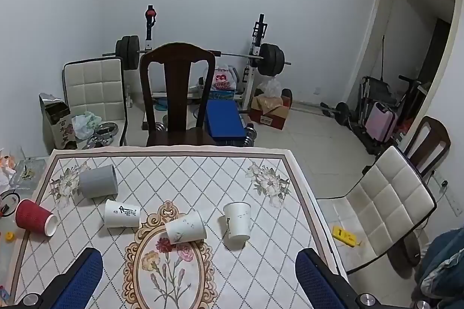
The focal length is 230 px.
**Cropping slivers off the image's upper edge, which object is lost sooner, the white paper cup near (186, 229) or the grey cup near (99, 181)?
A) the grey cup
B) the white paper cup**
A

**Tearing strips off a print of this image starting at its top, which of the grey cup near (99, 181) or the white paper cup near (186, 229) is torn away first?
A) the white paper cup
B) the grey cup**
B

**Looking through the back of a transparency of this image, is the white paper cup near (186, 229) on the right or left of the grey cup near (99, 181)?
A) right
B) left**
B

**If this photo were printed on thin paper and held up to a light, would the grey cup near (99, 181) look to the right or left of the white paper cup near (186, 229) when seen from the back?
A) right
B) left**
A

